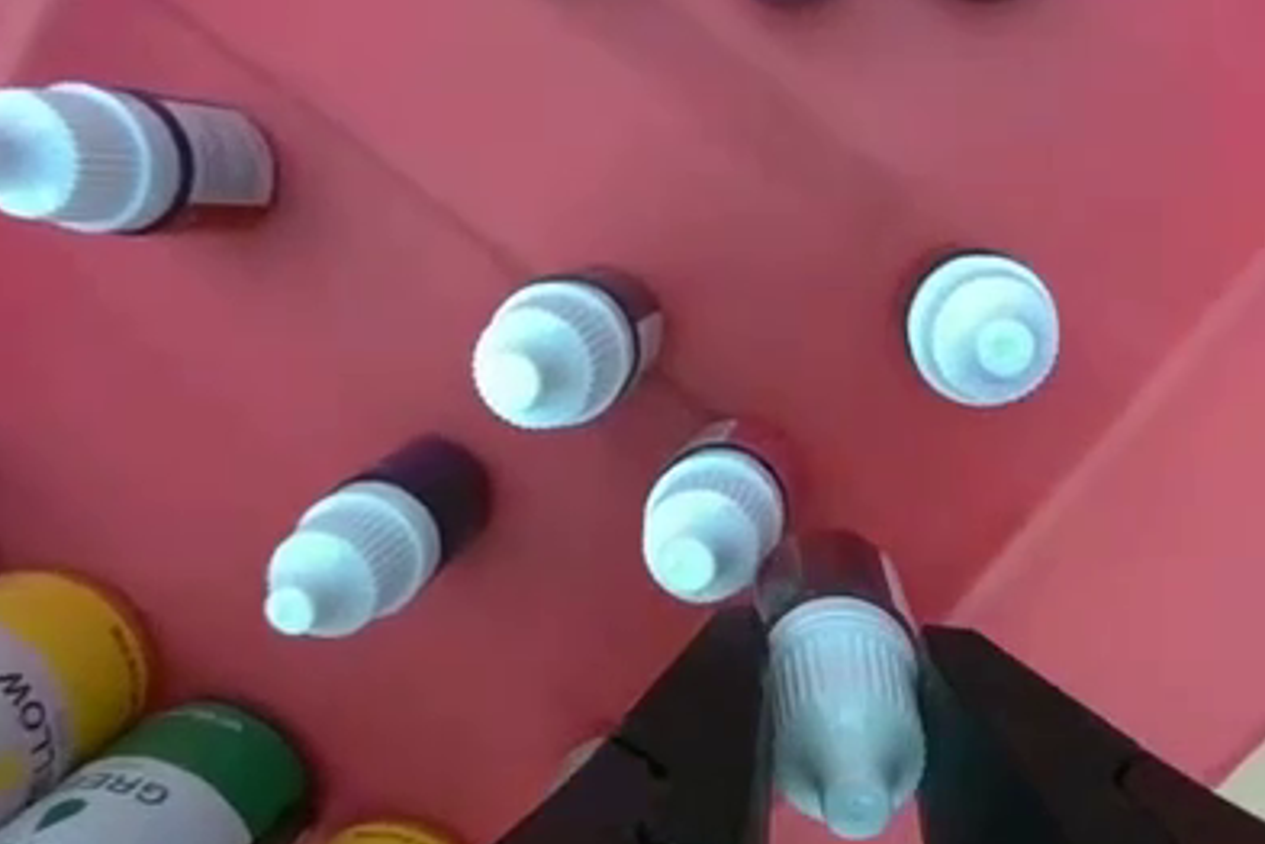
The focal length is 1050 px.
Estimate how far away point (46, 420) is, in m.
0.17
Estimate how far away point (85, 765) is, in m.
0.16
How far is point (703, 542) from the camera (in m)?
0.12
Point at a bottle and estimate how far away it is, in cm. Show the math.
Location: (88, 159)
Edges: (97, 229), (108, 87)
Size in pixels = sqrt((108 - 97)^2 + (229 - 87)^2) = 142 px
True size: about 1.7 cm
Distance = focal length * true size / size in pixels = 1050 * 1.7 / 142 = 12.6 cm
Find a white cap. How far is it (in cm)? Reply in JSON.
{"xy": [848, 745], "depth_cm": 8.8}
